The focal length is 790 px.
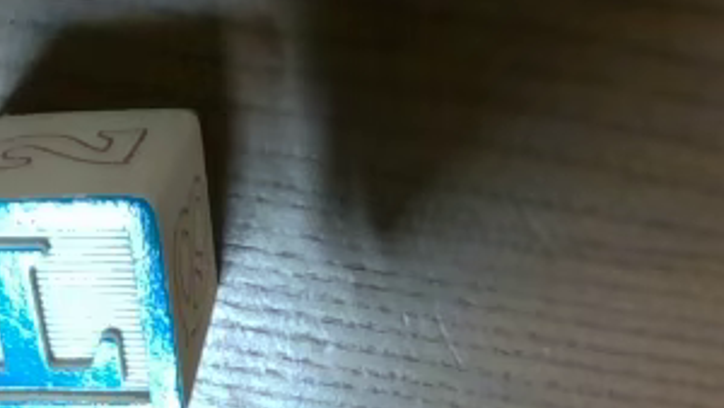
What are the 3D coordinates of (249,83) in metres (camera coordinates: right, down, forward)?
(-0.016, -0.017, 0.108)

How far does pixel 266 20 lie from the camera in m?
0.105

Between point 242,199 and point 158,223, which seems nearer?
point 158,223

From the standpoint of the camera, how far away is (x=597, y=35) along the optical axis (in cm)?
10.7

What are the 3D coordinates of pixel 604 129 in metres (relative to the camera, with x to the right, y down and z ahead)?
(0.033, -0.010, 0.112)

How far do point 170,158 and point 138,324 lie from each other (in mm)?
20

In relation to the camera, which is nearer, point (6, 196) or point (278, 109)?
point (6, 196)

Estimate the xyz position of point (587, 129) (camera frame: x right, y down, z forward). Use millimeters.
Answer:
(31, -10, 112)

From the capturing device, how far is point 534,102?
4.35 inches

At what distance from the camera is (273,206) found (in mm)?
115

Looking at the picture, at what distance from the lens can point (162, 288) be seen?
0.082 metres

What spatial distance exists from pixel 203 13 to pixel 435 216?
0.144 feet

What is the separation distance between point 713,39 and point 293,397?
0.268ft

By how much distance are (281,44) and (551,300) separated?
0.057 m

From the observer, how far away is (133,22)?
4.11 inches

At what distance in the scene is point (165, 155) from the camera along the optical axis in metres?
0.091

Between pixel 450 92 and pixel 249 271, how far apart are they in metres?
0.040

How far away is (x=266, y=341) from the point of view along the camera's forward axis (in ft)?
0.409

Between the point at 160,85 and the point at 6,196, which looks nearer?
the point at 6,196

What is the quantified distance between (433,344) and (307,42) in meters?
0.052

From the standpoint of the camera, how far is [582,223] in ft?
0.387
